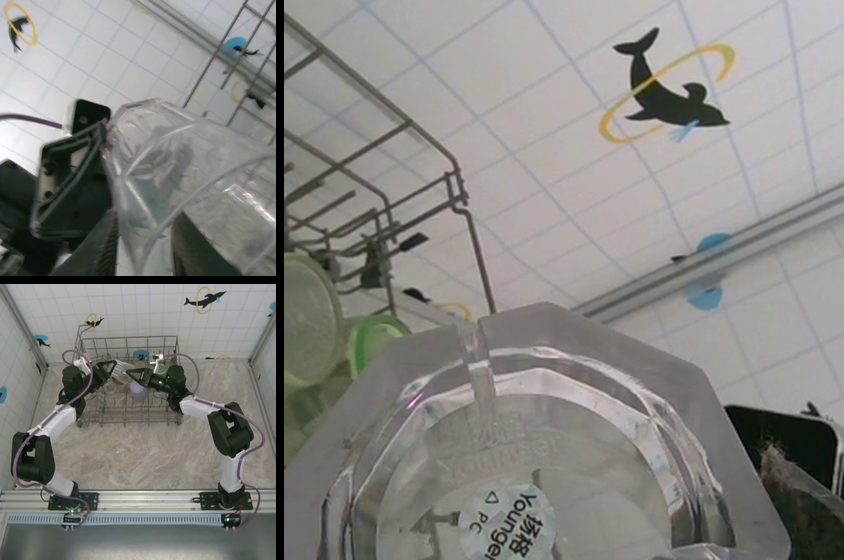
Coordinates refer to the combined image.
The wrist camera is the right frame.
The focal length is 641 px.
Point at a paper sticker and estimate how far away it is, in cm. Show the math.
Position in the image: (517, 533)
Endpoints: (458, 539), (553, 524)
Apparent size = √((553 − 458)² + (539 − 524)²) = 96 px
Actual size ≈ 1.4 cm
Depth = focal length × actual size / apparent size = 641 × 1.4 / 96 = 9.3 cm
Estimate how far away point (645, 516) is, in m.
0.088
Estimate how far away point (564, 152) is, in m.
0.589
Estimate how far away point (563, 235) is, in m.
0.720
